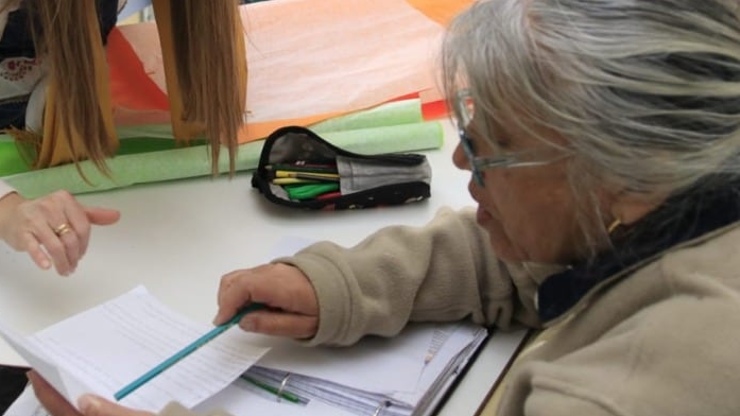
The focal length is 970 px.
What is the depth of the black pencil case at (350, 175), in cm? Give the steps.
Edges: (259, 156), (429, 196)
Physical size ≈ 23.6 cm
Size in pixels = √((429 − 259)² + (196 − 156)²) = 175 px
Distance = focal length × physical size / size in pixels = 970 × 23.6 / 175 = 130.8 cm
